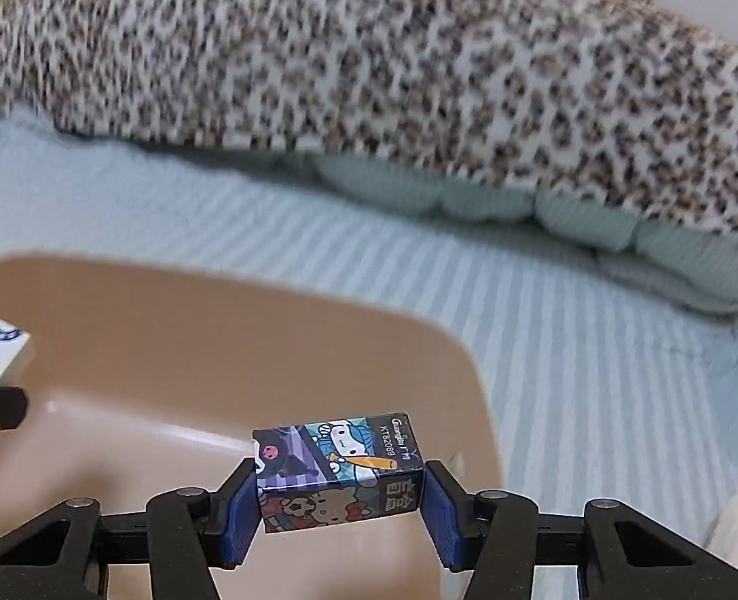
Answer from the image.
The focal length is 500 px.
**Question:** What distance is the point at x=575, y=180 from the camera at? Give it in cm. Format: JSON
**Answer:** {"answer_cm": 54.4}

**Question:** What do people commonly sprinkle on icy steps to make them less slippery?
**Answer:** Salt or sand

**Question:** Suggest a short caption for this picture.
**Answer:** Gripper holding a little cartoon box

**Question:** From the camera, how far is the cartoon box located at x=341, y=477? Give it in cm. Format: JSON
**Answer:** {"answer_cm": 11.8}

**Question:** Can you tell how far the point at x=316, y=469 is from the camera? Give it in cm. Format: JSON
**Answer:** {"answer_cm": 11.9}

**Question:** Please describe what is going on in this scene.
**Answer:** A black gripper with blue pads is holding a small, colorful box with cartoon characters on it. Behind it is a beige tub resting on light blue striped fabric. A spotted fabric stretches across the top of the view.

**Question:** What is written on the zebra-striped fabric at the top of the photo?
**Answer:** The fabric at the top has a leopard-style spotted print, not zebra stripes, and no writing can be seen on it.

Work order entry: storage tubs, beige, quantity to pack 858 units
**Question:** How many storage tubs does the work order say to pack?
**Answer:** The work order says to pack 858 units.

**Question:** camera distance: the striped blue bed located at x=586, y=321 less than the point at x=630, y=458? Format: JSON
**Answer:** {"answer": false}

